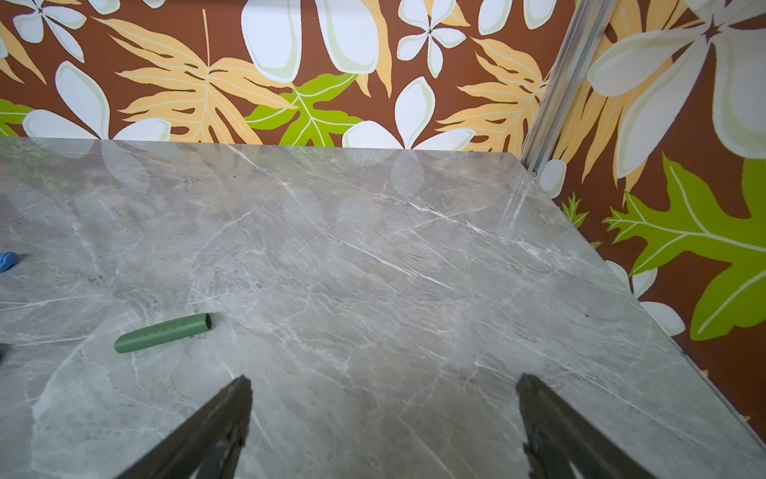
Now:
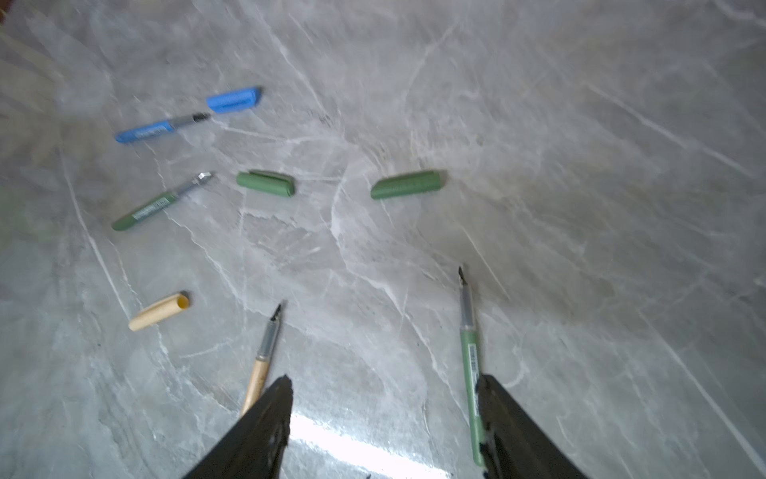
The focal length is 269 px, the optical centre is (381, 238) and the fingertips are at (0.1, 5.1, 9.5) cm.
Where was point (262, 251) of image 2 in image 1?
out of view
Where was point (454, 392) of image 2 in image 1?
out of view
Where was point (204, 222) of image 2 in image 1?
out of view
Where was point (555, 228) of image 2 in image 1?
[322, 349]
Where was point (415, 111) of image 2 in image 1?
[202, 266]
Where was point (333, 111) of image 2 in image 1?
[109, 271]
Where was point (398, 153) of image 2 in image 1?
[172, 302]
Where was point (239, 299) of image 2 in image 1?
out of view
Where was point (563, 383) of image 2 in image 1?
out of view
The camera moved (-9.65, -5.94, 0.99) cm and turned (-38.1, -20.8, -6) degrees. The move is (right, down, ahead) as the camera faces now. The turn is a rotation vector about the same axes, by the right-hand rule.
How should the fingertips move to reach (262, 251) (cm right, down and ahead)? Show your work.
Same point in image 1: out of view, so can't triangulate
Depth: about 25.0 cm
Right of the camera = (x - centre x) * depth / focal length = (262 - 381) * 25.0 / 269 = -11.1 cm
Down from the camera = (y - centre y) * depth / focal length = (251 - 238) * 25.0 / 269 = 1.2 cm
Offset = (right, down, depth) - fingertips = (-11.1, 1.2, 25.0) - (0.1, 5.1, 9.5) = (-11.2, -3.9, 15.5) cm
Between the fingers? no
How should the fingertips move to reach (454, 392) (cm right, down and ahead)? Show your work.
Same point in image 1: out of view, so can't triangulate
Depth: about 19.5 cm
Right of the camera: about 5.3 cm
Down from the camera: about 10.4 cm
Offset = (right, down, depth) - fingertips = (5.3, 10.4, 19.5) - (0.1, 5.1, 9.5) = (5.2, 5.3, 10.0) cm
Between the fingers? no
